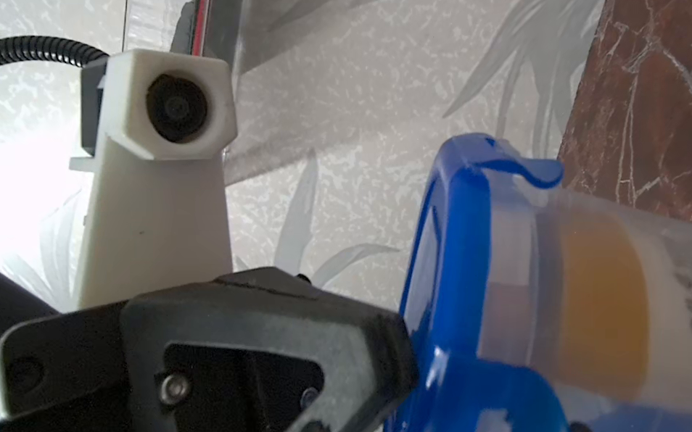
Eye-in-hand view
pixel [114, 193] ↔ the lid clip at [504, 425] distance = 5.2 inches.
pixel [365, 390] ↔ pixel [93, 233] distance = 4.1 inches.
pixel [308, 137] ↔ pixel [143, 105] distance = 15.4 inches.
pixel [404, 175] ↔ pixel [306, 139] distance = 4.5 inches.
